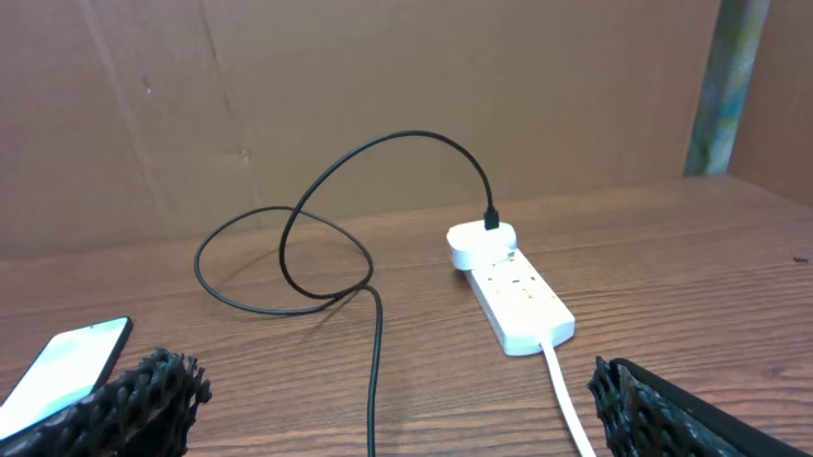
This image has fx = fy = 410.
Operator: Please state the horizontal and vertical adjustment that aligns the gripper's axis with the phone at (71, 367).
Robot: 12.0 inches left, 8.0 inches down
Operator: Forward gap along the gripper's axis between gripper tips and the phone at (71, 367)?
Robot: 8.4 inches
